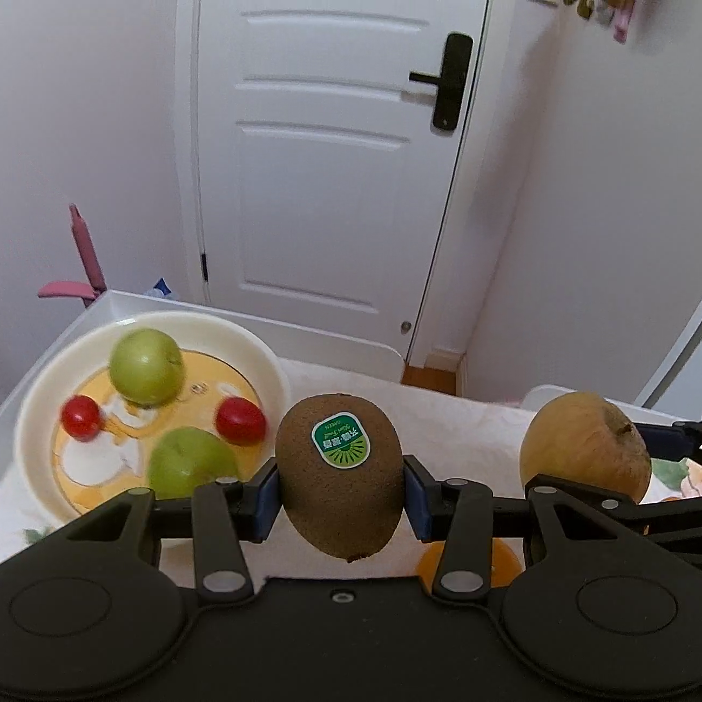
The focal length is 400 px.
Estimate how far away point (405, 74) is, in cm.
80.2
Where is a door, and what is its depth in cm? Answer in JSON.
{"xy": [328, 162], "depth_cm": 101.7}
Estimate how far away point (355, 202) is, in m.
1.087
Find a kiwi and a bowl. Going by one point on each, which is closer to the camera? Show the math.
Kiwi: pixel (339, 476), depth ≈ 12.5 cm
Bowl: pixel (39, 389), depth ≈ 23.7 cm
Comparison: 12.5 < 23.7
Answer: kiwi
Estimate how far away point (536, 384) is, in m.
0.707
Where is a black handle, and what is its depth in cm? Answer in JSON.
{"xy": [449, 81], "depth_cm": 77.8}
